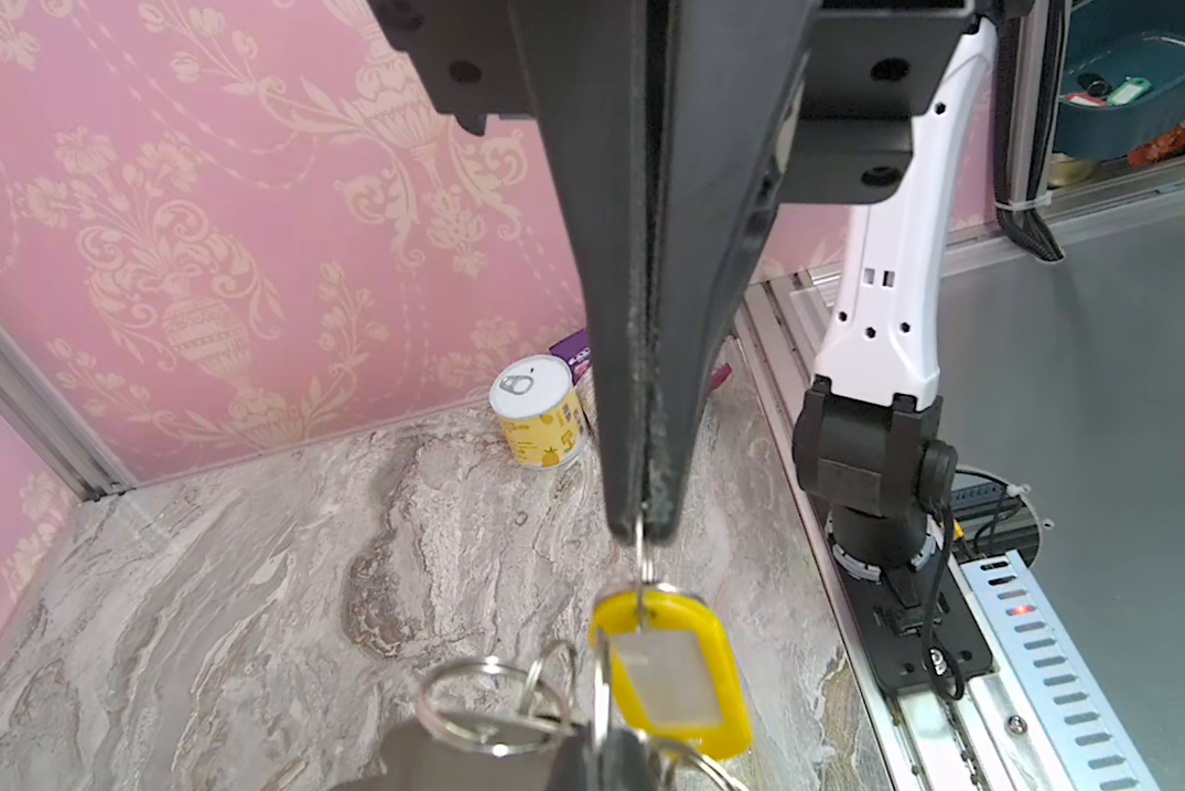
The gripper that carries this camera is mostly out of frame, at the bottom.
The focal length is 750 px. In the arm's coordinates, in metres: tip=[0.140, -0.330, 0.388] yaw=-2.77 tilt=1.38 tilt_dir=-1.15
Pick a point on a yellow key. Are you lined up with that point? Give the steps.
Yellow key: pixel (676, 681)
Where the gripper would land if it went straight down: below the image
Offset right in the image ≈ 0.009 m
Offset up in the image ≈ 0.020 m
Image right, in the arm's axes = (cos(yaw), sin(yaw)) = (cos(-2.77), sin(-2.77)) = (-0.932, -0.363)
Image up, in the arm's axes = (-sin(yaw), cos(yaw)) = (0.363, -0.932)
Move = offset right × image right + offset up × image up = 0.009 × (-0.932, -0.363) + 0.020 × (0.363, -0.932) = (-0.001, -0.022) m
Target = tip + move = (0.140, -0.330) + (-0.001, -0.022) = (0.139, -0.352) m
Distance to move = √((-0.001)² + (-0.022)²) = 0.022 m
Lined up (within 0.02 m)? 0.022 ≥ 0.02, so no
